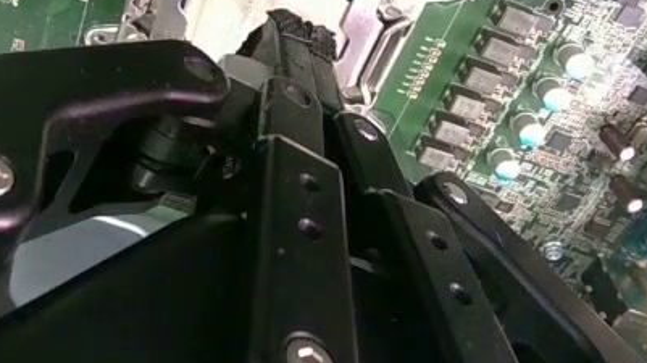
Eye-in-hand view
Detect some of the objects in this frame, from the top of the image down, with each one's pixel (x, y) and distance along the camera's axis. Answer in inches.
- cylindrical capacitor: [571, 57]; 7.4 in
- cylindrical capacitor: [554, 94]; 7.6 in
- cylindrical capacitor: [526, 126]; 7.9 in
- cylindrical capacitor: [612, 137]; 8.0 in
- cylindrical capacitor: [504, 163]; 8.2 in
- cylindrical capacitor: [628, 196]; 8.2 in

